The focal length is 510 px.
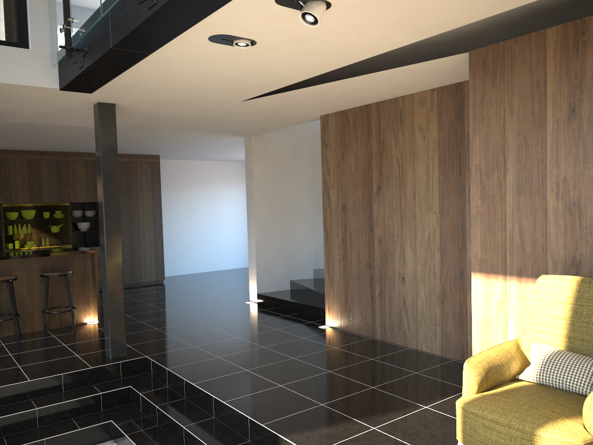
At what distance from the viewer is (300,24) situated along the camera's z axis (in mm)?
3180

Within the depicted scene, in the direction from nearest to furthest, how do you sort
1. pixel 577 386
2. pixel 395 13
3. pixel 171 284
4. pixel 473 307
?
pixel 577 386 < pixel 395 13 < pixel 473 307 < pixel 171 284

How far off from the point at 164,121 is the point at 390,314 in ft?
12.2

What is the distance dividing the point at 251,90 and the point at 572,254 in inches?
124

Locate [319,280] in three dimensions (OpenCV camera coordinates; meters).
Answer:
(0.36, 0.81, 8.12)

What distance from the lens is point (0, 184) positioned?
29.7ft

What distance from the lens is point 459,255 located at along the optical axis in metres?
4.97

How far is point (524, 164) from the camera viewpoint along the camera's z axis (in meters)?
3.56

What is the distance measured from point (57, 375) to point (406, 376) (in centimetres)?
333

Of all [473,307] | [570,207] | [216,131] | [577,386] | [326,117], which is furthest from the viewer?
[216,131]

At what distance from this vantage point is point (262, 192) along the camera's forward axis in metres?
8.32

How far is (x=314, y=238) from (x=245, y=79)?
4476mm

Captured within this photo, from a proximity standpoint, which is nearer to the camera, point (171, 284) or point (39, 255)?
point (39, 255)

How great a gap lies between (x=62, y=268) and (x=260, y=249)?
2.93 m

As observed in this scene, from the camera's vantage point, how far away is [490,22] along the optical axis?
13.7 feet

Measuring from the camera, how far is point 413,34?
3.43 m

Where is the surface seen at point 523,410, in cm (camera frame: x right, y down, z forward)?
(114, 91, 258)

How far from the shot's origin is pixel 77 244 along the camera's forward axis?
34.7ft

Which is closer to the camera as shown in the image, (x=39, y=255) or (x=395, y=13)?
(x=395, y=13)

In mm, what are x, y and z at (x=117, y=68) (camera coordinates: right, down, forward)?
(-1391, -1252, 3998)

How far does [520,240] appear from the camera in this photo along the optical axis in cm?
361

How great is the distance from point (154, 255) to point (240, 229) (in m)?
2.81

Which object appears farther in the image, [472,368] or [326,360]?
[326,360]
